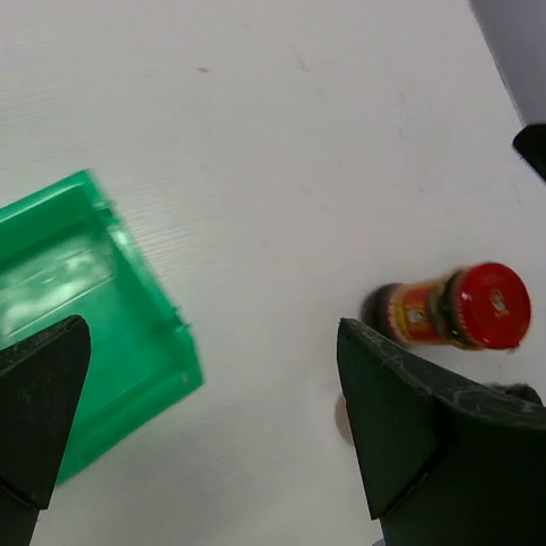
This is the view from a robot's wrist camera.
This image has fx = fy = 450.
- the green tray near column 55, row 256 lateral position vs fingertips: 5.3 inches left
